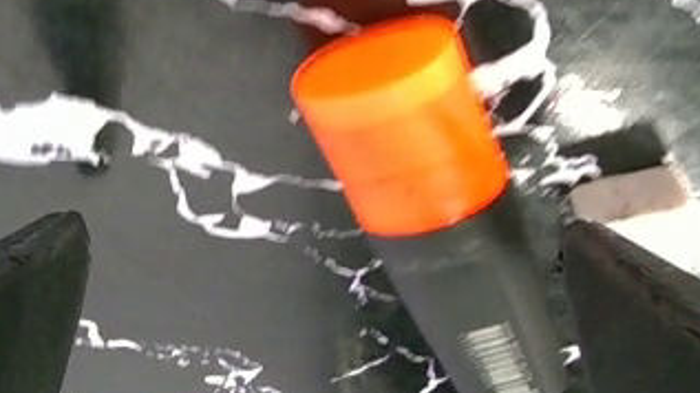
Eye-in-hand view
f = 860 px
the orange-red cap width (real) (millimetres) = 26
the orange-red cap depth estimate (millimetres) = 128
